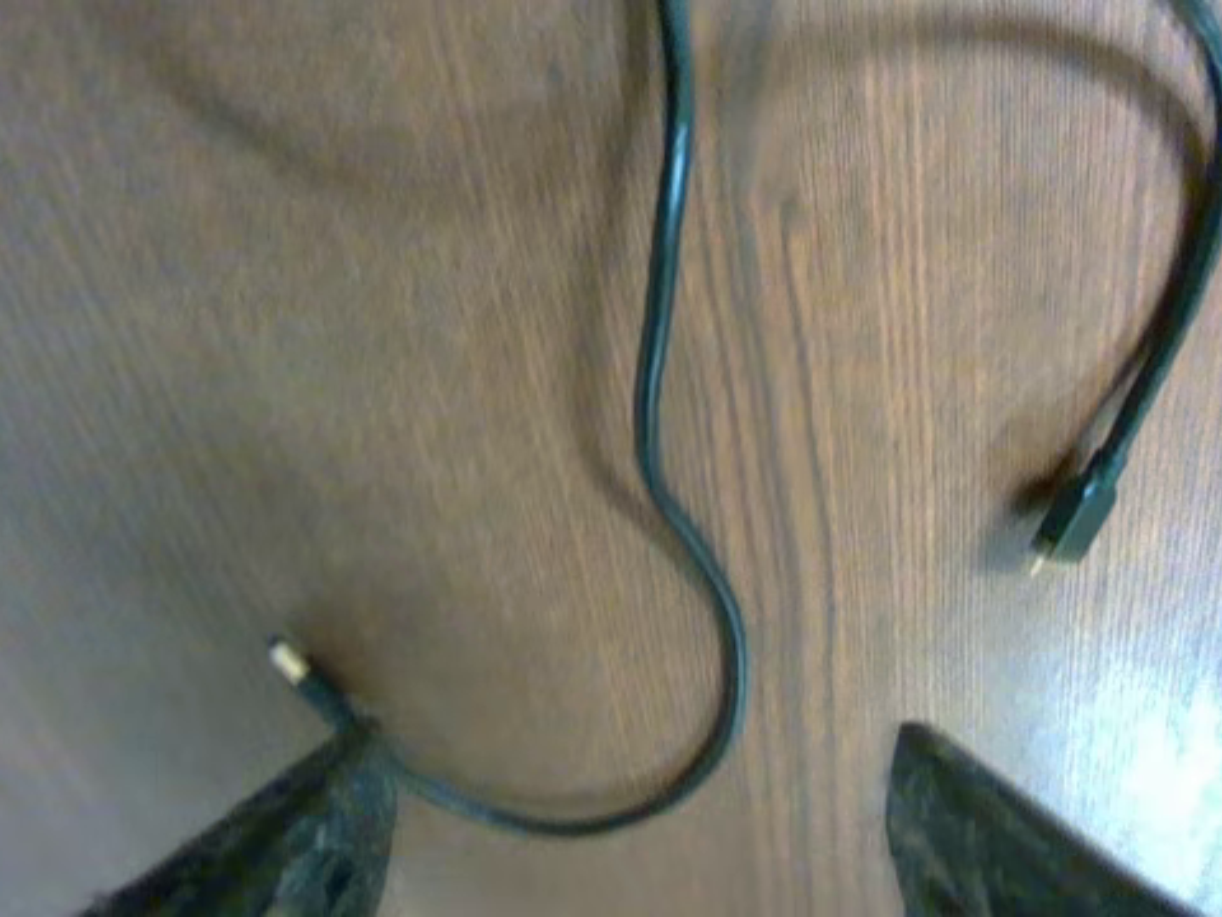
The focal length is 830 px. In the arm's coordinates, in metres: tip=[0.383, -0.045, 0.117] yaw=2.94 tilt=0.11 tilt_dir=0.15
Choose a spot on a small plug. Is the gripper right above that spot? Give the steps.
Small plug: pixel (1083, 508)
Spot straight below the gripper: (699, 370)
Error right in the image ≈ 0.095 m
Error up in the image ≈ -0.027 m
Image right, in the arm's axes = (cos(yaw), sin(yaw)) = (cos(2.94), sin(2.94)) = (-0.980, 0.200)
Image up, in the arm's axes = (-sin(yaw), cos(yaw)) = (-0.200, -0.980)
Move = error right · image right + error up · image up = 0.095 · (-0.980, 0.200) + (-0.027) · (-0.200, -0.980) = (-0.088, 0.045) m
Target = tip + move = (0.383, -0.045) + (-0.088, 0.045) = (0.295, 0.000) m
Distance to move = √((-0.088)² + 0.045²) = 0.099 m
Lined up (within 0.02 m)? 0.099 ≥ 0.02, so no
